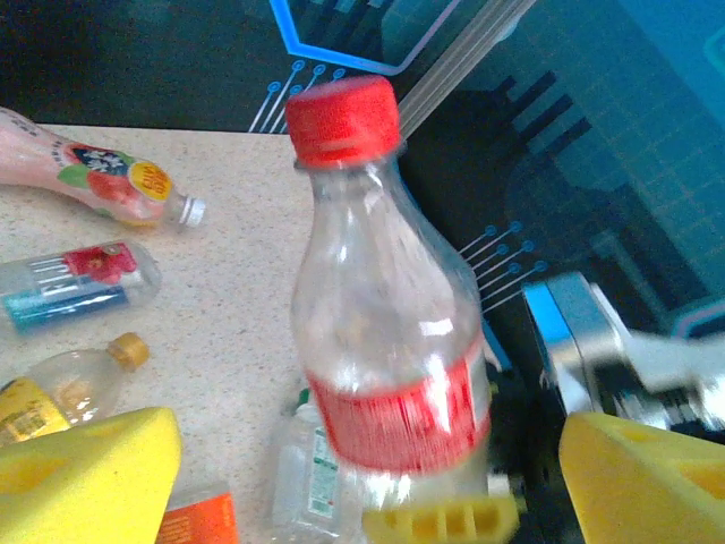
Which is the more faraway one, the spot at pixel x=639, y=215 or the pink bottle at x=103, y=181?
the spot at pixel x=639, y=215
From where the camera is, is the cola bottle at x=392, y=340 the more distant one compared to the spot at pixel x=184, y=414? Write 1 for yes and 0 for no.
0
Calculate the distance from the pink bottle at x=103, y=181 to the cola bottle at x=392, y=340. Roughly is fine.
38 centimeters
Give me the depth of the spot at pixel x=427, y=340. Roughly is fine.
14 centimeters
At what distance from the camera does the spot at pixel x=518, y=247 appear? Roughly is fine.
71 centimeters
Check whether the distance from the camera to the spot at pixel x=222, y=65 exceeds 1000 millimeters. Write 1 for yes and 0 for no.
0
